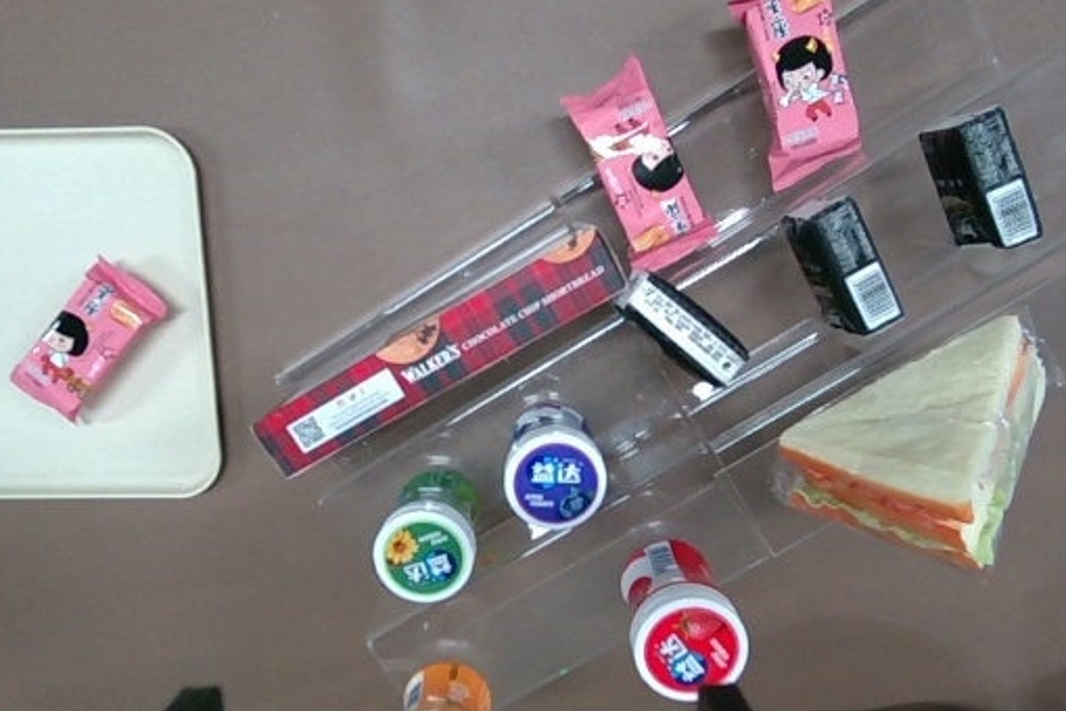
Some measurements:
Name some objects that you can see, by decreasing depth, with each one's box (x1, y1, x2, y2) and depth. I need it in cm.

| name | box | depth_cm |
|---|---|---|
| pink snack bag | [10, 257, 167, 420] | 55.0 |
| pink snack bag | [560, 56, 709, 270] | 49.3 |
| red plaid cookie box | [253, 228, 625, 477] | 47.4 |
| black small box | [615, 272, 750, 387] | 43.9 |
| black small box | [784, 197, 903, 335] | 42.8 |
| black small box | [920, 107, 1043, 249] | 41.8 |
| wrapped sandwich | [780, 316, 1047, 569] | 36.4 |

